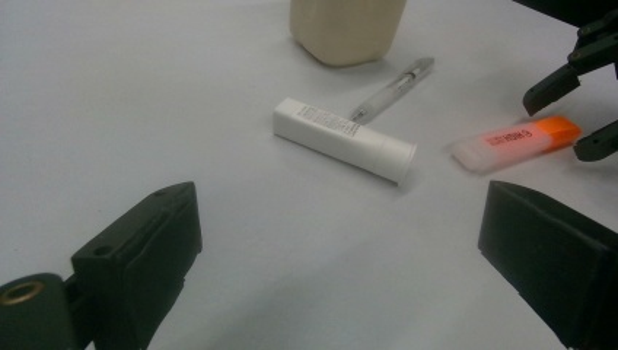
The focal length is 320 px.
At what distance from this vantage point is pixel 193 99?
0.224 metres

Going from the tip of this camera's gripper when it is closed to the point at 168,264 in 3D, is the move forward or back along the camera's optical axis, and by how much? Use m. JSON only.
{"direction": "back", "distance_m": 0.039}

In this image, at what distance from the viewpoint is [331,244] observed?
160 mm

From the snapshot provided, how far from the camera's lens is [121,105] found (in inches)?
8.25

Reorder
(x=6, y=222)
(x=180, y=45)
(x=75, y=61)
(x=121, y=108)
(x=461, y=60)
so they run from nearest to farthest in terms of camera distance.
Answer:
(x=6, y=222)
(x=121, y=108)
(x=75, y=61)
(x=180, y=45)
(x=461, y=60)

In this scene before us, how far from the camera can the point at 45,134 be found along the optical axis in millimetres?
183

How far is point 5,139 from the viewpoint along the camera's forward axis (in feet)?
0.579

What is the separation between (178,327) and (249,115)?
140 millimetres

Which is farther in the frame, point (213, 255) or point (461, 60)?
point (461, 60)

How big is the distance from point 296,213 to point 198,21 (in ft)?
0.797

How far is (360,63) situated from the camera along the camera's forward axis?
0.967 ft

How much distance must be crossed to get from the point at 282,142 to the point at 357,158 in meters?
0.051

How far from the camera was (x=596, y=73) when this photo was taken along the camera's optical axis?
0.360 meters

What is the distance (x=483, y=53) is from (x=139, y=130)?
358mm

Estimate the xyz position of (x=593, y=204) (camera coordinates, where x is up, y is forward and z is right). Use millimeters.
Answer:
(-20, 209, 189)

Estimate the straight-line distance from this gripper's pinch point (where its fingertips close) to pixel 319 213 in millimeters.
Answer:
60

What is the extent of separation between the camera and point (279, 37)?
30.8 cm

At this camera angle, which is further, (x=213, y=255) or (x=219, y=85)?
(x=219, y=85)

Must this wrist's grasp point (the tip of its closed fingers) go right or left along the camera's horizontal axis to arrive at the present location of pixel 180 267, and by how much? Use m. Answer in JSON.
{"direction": "left", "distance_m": 0.042}

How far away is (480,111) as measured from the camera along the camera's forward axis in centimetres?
26.8

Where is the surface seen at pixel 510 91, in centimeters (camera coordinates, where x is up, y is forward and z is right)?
(8.1, 30.3, 19.4)

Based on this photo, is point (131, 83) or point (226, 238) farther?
point (131, 83)

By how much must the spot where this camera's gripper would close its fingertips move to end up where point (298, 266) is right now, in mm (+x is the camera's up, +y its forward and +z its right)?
(-35, 36, -15)

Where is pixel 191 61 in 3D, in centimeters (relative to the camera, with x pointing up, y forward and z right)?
(9.2, 25.7, -9.6)

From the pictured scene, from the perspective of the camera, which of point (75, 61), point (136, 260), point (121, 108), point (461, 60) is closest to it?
point (136, 260)

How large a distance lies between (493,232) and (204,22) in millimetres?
316

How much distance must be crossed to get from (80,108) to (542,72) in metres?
0.432
